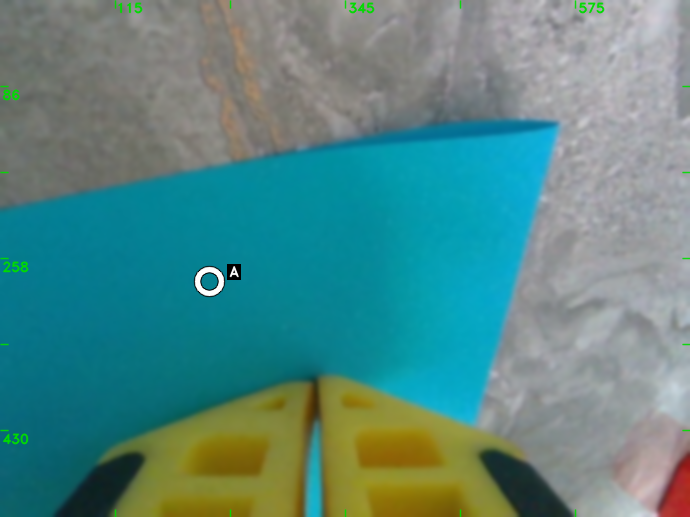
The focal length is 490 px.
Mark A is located 1.5 inches from the end effector's fingertips.
